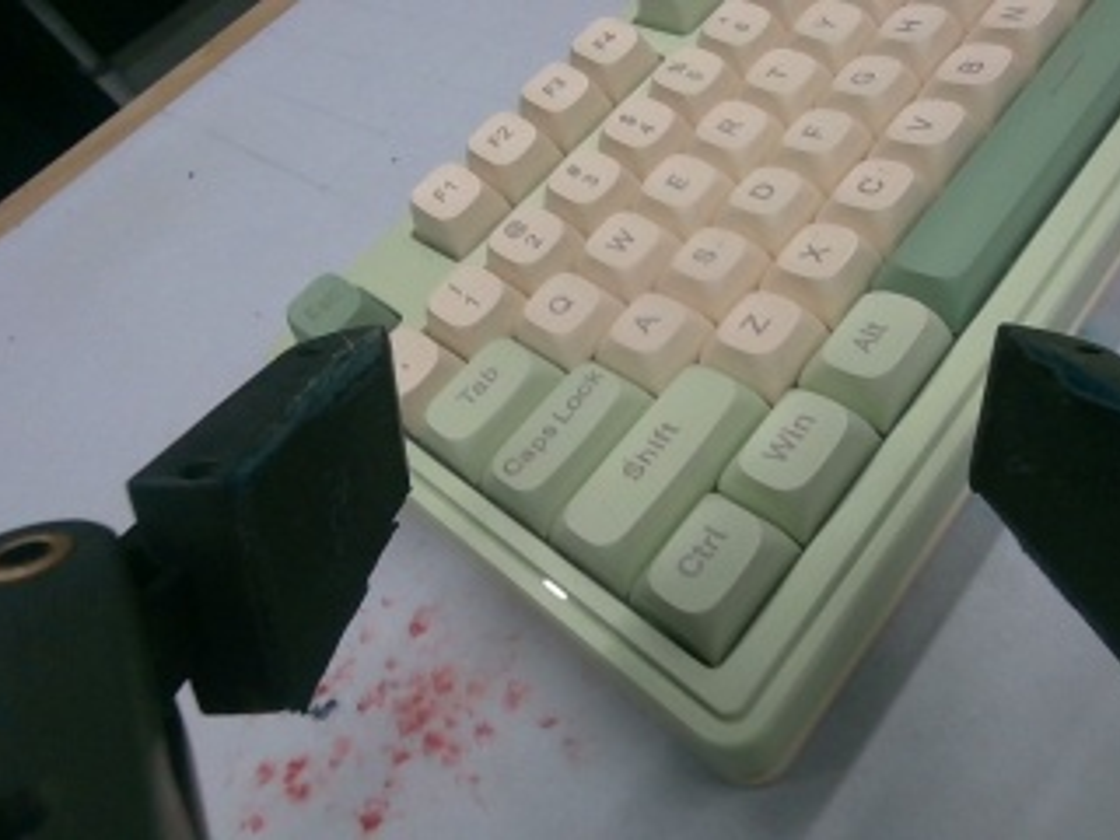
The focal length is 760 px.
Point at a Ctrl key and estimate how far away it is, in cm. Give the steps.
Position in the image: (726, 558)
Edges: (669, 636), (755, 518)
Size in pixels = √((755 − 669)² + (636 − 518)²) = 146 px
Real size ≈ 2.2 cm
Depth = focal length × real size ÷ size in pixels = 760 × 2.2 ÷ 146 = 11.5 cm
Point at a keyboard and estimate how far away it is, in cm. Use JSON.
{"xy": [719, 253], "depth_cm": 14.6}
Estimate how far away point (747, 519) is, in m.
0.116
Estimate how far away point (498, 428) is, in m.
0.141
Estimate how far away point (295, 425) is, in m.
0.077
